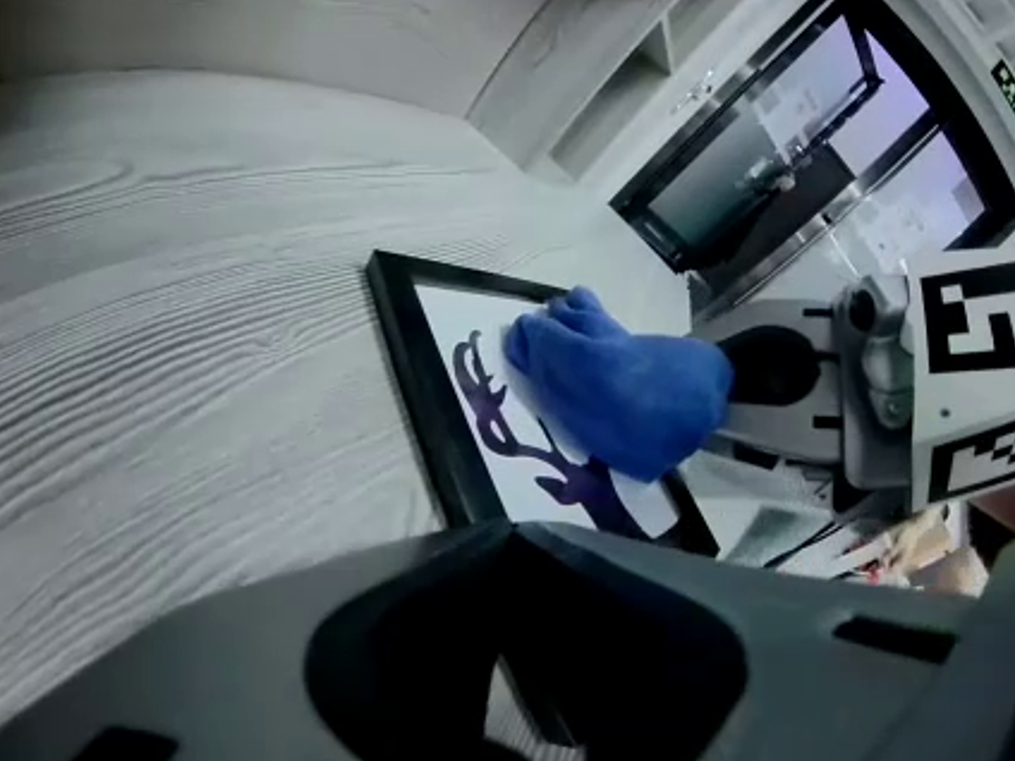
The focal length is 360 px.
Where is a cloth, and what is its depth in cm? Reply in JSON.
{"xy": [611, 376], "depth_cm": 15.1}
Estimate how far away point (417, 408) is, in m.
0.128
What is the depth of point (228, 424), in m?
0.088
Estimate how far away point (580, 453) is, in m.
0.165
